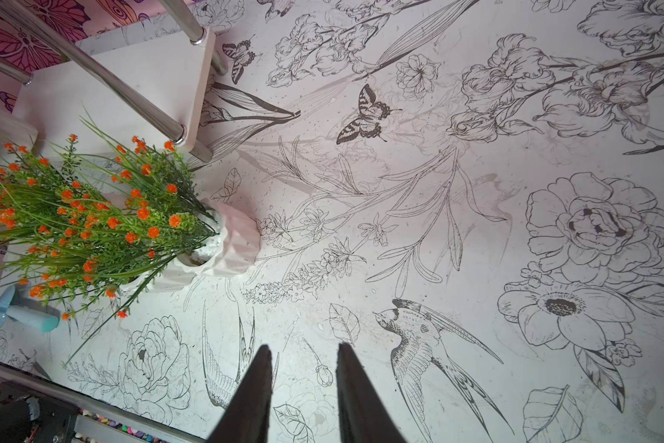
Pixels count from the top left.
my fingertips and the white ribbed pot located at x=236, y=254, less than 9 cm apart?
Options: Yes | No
No
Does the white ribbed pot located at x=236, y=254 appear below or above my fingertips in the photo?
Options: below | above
above
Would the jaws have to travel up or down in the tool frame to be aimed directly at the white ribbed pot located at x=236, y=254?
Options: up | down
down
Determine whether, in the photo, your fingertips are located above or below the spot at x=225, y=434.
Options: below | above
above
